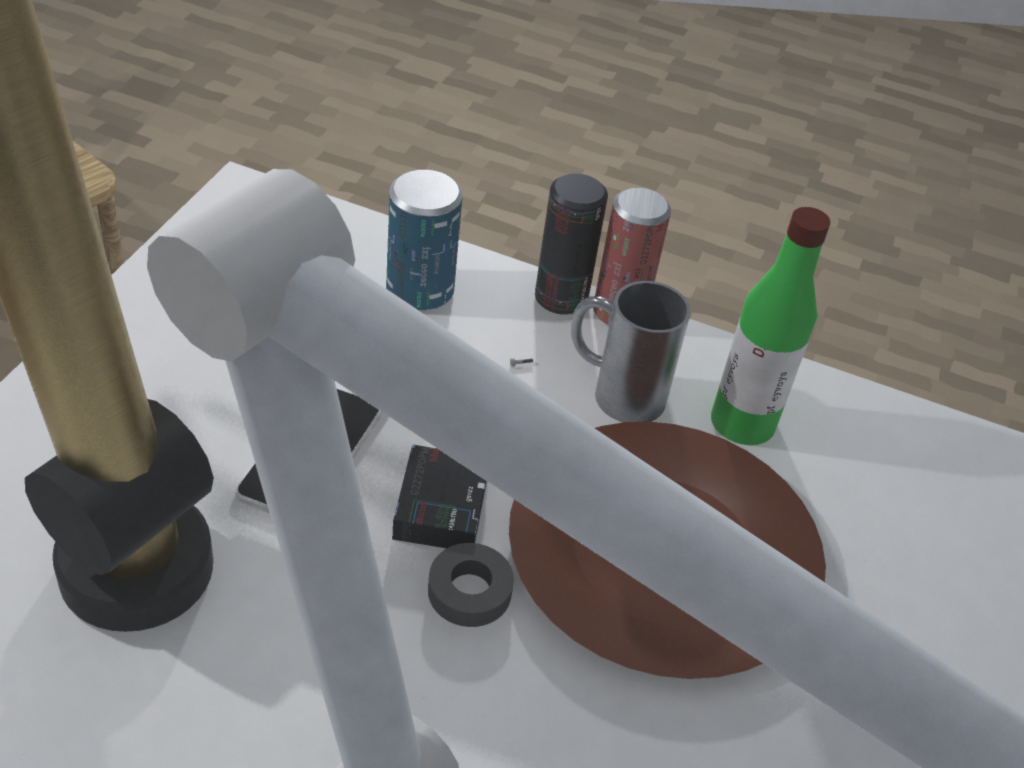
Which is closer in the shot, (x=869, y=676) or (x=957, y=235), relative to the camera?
(x=869, y=676)

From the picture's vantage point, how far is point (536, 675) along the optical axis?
93.2cm

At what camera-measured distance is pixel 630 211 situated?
3.673ft

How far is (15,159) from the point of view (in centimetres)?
68.9

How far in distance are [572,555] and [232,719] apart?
291 mm

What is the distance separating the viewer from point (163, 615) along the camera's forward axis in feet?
3.017

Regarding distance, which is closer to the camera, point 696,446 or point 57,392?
point 57,392

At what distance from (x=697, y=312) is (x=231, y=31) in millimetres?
1453

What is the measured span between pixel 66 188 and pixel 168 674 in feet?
1.212

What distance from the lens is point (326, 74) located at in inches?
122.12

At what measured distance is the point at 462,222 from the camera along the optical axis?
2.745 m

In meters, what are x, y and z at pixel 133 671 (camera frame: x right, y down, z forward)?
(-0.272, 0.206, 0.902)

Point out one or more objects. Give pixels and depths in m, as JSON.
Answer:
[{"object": "box", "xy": [438, 500], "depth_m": 1.006}]

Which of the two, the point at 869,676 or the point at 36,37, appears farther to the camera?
the point at 36,37

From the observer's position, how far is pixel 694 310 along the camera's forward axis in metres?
2.615

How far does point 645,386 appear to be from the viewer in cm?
108.8

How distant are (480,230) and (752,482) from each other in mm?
1734

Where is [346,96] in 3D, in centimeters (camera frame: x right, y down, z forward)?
(-40.1, -69.6, 304.3)
